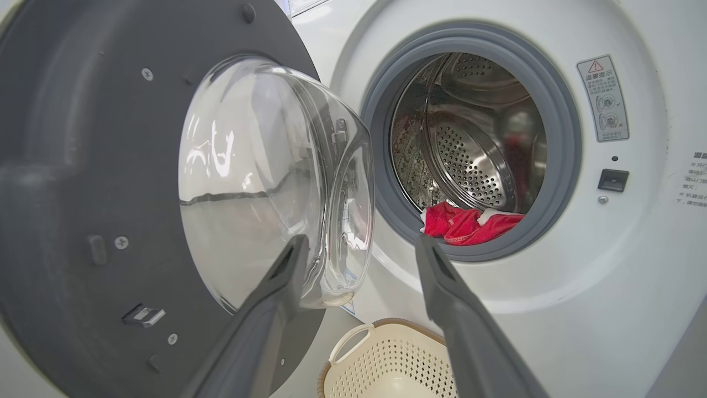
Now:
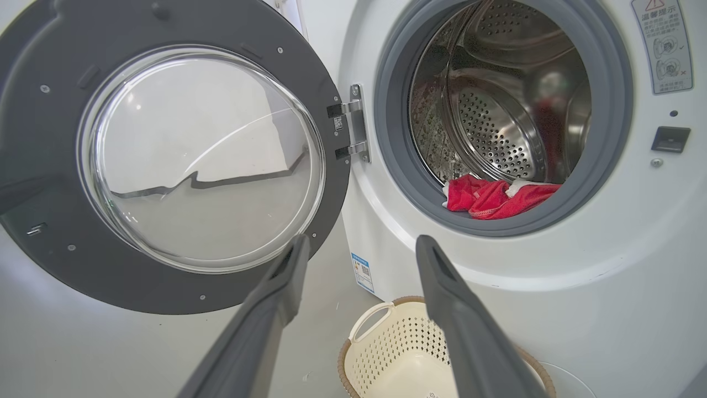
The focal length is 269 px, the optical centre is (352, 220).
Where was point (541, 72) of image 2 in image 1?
[510, 111]
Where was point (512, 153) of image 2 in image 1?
[485, 183]
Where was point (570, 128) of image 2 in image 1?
[536, 163]
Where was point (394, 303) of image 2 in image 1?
[374, 324]
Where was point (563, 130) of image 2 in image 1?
[529, 164]
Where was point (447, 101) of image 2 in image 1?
[425, 133]
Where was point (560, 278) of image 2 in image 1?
[526, 301]
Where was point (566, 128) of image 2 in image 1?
[532, 162]
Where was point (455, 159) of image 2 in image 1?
[433, 186]
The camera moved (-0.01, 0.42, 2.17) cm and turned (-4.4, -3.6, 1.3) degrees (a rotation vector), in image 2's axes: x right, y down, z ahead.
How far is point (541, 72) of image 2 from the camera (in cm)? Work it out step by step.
In image 1: (510, 111)
Lens distortion: small
With the camera's turn undone = (510, 111) rotated by (4.4, 3.6, -1.3) degrees = (537, 77)
Disparity in y = 77 - 72 = 5 px, too small to triangulate
Estimated depth ~ 54.9 cm
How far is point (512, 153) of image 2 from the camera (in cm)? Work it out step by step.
In image 1: (485, 183)
Lens distortion: small
With the camera's turn undone = (485, 183) rotated by (4.4, 3.6, -1.3) degrees = (508, 157)
Disparity in x = 508 - 512 = -4 px, too small to triangulate
Estimated depth ~ 66.5 cm
